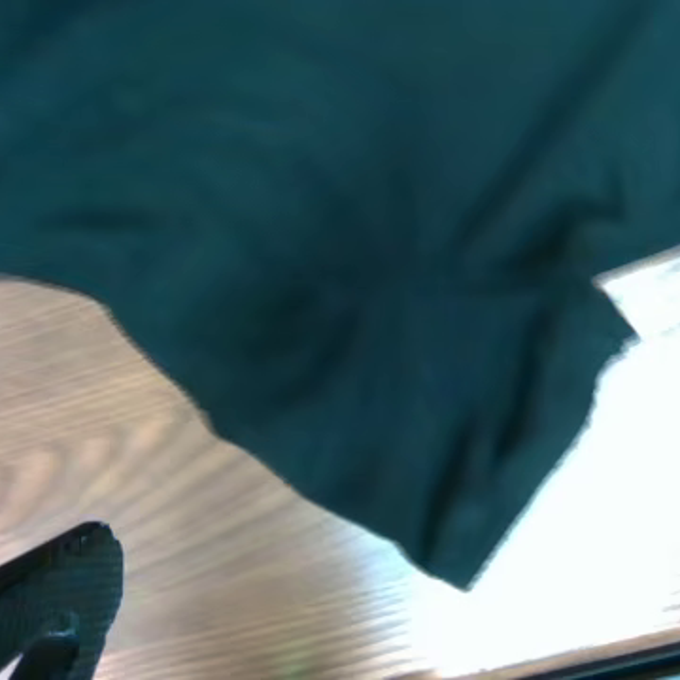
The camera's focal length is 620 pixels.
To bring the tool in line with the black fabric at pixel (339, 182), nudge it left.
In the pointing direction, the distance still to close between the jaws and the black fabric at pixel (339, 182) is 17 centimetres.
